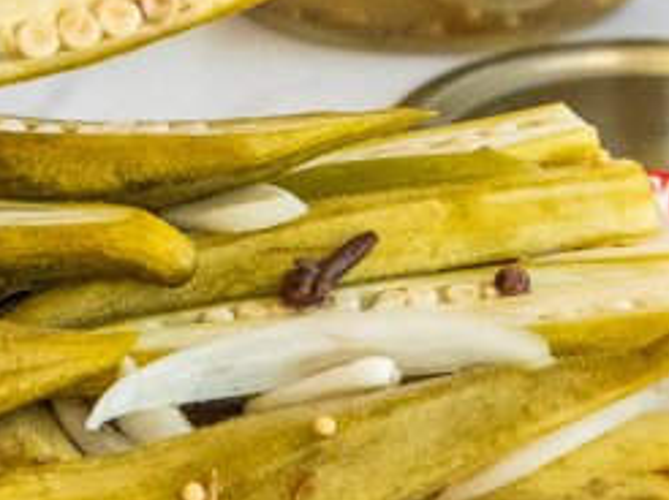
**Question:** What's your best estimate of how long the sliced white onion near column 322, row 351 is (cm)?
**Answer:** 4.3

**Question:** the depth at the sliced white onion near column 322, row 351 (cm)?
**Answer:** 38.4

